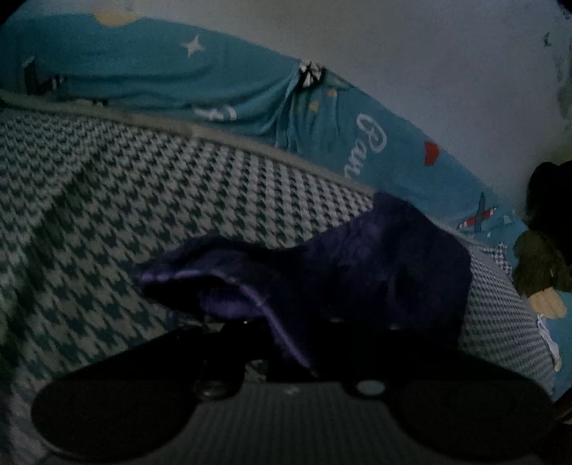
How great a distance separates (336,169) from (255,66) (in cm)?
24.9

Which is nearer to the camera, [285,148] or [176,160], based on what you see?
[176,160]

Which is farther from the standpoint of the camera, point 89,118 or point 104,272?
point 89,118

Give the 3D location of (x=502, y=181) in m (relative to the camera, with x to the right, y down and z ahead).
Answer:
(0.778, -0.243, 0.736)

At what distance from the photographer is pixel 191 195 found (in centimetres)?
35.2

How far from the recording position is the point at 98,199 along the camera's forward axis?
0.27m

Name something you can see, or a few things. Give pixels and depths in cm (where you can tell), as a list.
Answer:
- dark stuffed toy [543,258]
- houndstooth-patterned bed cover [143,200]: 30.2 cm
- teal printed sheet [215,82]: 35.2 cm
- dark purple garment [358,272]

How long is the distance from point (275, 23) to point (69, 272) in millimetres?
490

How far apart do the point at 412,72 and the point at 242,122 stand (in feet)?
1.29

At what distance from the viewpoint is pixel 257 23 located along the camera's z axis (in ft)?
1.13

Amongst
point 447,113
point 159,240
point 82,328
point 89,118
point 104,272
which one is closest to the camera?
point 82,328

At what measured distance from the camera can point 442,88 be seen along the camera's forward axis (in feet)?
1.57

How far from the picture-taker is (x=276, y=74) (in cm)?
41.2

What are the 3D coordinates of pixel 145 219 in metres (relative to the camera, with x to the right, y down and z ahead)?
(-0.176, -0.034, 0.287)

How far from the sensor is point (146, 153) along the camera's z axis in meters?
0.35

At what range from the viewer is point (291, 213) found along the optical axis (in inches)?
17.03

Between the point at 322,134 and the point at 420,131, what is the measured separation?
26.0cm

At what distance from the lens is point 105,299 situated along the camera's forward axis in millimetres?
204
